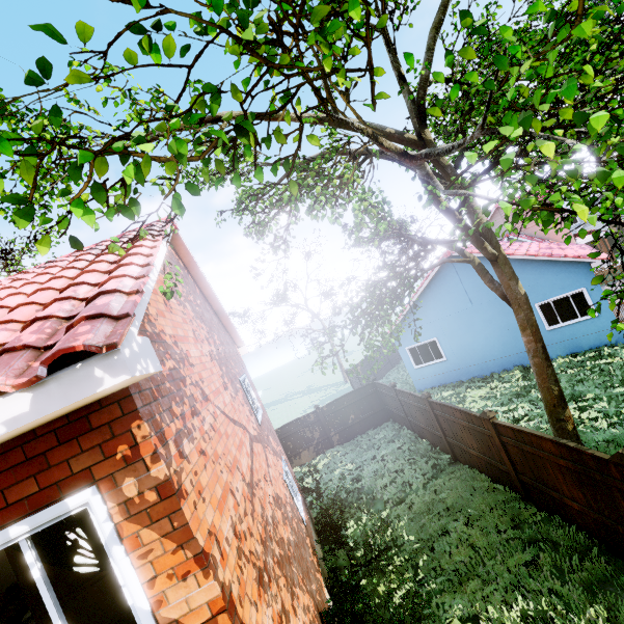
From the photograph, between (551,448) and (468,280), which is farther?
(468,280)

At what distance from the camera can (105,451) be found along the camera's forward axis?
2.62m

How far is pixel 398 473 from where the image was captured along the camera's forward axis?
40.3 feet

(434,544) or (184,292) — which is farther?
(434,544)

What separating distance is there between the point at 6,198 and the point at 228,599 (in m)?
3.23

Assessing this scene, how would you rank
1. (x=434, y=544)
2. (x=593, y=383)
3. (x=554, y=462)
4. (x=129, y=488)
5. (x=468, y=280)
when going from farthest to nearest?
(x=468, y=280)
(x=593, y=383)
(x=434, y=544)
(x=554, y=462)
(x=129, y=488)

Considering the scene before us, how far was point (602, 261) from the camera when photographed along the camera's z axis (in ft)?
28.0

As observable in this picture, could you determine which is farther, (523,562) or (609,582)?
(523,562)

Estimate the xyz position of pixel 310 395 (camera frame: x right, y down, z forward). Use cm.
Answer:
(-10, 897, 3550)

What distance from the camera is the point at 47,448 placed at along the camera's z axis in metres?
2.57

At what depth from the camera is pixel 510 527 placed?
7594 mm

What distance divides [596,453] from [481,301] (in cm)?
1272

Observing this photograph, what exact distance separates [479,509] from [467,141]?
9.00 meters

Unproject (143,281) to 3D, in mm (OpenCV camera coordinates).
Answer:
(-1667, -294, 3305)

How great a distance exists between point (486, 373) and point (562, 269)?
6.23 meters

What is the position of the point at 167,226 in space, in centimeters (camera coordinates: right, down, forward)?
(-286, -168, 664)

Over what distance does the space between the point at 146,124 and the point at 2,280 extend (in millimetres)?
4348

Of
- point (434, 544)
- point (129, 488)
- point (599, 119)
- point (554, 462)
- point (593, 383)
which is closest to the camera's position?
point (599, 119)

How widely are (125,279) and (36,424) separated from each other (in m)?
1.45

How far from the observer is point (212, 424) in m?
4.59

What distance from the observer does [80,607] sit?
12.9 feet

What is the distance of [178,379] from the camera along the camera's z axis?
13.2 feet

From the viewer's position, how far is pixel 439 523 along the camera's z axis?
28.5 feet
